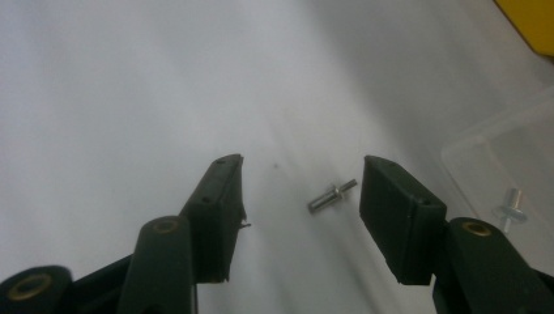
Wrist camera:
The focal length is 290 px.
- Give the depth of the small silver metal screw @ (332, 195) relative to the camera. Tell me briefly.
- Close to 121 mm.
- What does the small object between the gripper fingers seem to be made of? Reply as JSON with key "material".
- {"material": "metal"}
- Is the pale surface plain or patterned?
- Mostly plain
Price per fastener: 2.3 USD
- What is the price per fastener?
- 2.3 USD
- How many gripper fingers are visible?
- Two
